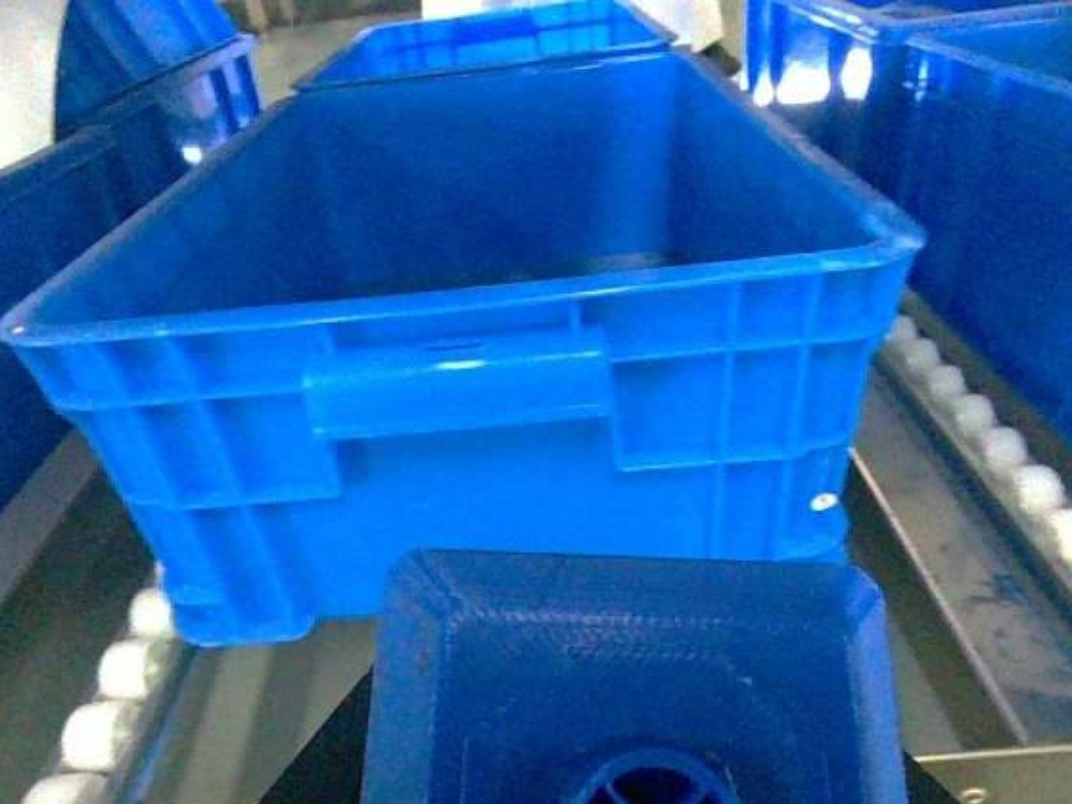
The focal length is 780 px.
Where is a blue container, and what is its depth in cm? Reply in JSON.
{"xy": [549, 307], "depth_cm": 25.1}
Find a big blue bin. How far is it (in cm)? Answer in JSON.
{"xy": [583, 29], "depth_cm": 97.9}
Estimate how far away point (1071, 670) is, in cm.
28.4
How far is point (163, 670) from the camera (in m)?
0.377
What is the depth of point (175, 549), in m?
0.326
